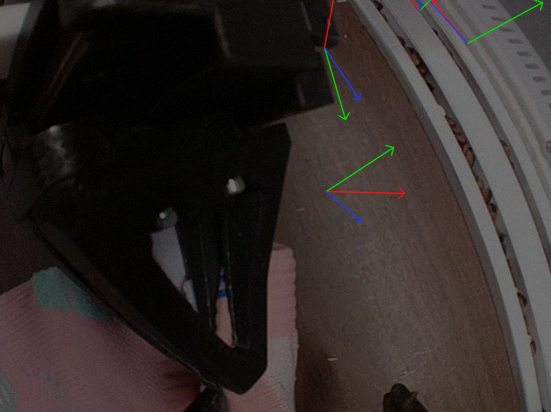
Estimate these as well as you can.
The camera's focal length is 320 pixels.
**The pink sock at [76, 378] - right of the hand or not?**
no

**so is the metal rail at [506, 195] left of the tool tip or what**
no

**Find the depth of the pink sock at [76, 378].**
3.9in

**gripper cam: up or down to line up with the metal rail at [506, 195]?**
up

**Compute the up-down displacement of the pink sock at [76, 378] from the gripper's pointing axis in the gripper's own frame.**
down 0.3in

